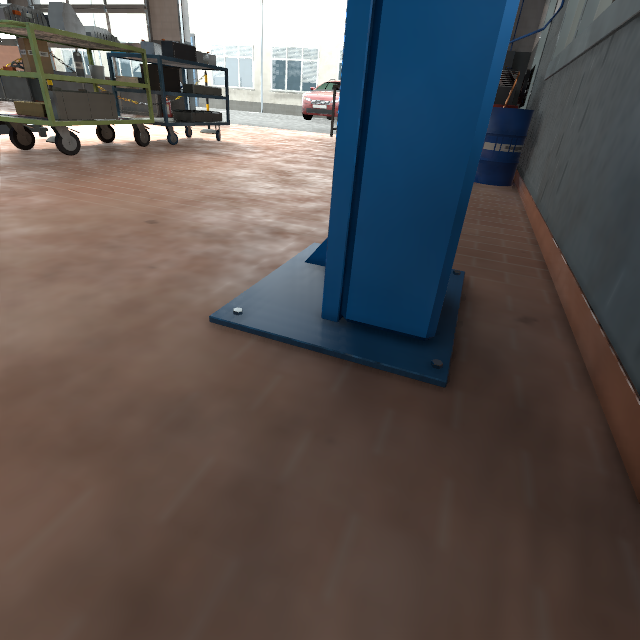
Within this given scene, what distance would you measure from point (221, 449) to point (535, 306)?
1.10 m

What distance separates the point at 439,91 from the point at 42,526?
956mm

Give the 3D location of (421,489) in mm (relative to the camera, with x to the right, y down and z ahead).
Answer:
(163, 273, 618)

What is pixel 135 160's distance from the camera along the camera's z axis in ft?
10.90

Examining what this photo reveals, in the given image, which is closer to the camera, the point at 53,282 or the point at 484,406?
the point at 484,406

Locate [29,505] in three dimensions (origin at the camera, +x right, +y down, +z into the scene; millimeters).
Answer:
(-415, 265, 548)

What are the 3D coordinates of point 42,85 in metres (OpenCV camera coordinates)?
(-2.077, -1.755, 2.876)

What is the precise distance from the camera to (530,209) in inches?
95.32

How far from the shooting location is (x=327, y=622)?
450mm

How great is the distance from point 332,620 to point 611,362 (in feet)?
2.54

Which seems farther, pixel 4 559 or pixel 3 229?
pixel 3 229

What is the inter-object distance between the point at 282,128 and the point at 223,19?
14150mm

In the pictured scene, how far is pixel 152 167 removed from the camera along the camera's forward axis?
3.07 meters

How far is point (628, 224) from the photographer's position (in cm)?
95.1

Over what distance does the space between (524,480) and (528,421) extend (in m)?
0.16

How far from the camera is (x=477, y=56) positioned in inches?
26.86

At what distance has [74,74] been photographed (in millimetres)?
3490

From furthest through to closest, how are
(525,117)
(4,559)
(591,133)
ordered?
(525,117)
(591,133)
(4,559)

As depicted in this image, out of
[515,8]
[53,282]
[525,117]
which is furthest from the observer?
[525,117]

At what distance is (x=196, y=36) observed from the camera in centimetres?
1912.4

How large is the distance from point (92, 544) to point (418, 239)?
31.04 inches

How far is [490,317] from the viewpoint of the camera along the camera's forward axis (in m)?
1.17

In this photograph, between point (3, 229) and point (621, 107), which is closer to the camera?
point (621, 107)
